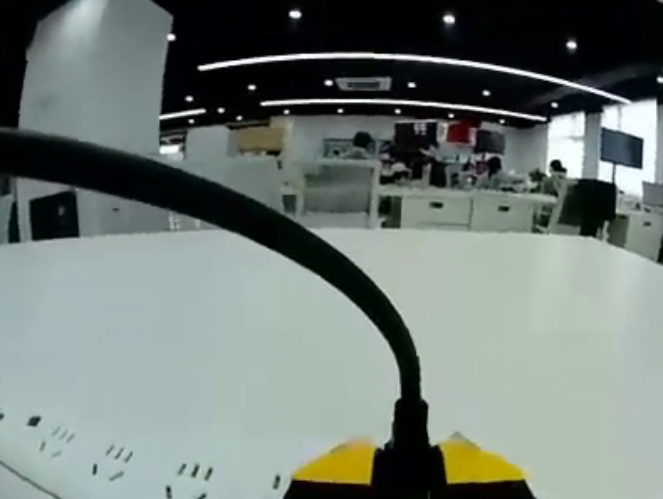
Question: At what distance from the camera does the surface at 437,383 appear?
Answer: 0.20 m

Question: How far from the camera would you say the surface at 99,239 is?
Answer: 0.75 m

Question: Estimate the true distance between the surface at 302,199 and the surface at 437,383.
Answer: 1.94 m

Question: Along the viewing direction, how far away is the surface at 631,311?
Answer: 0.27 m

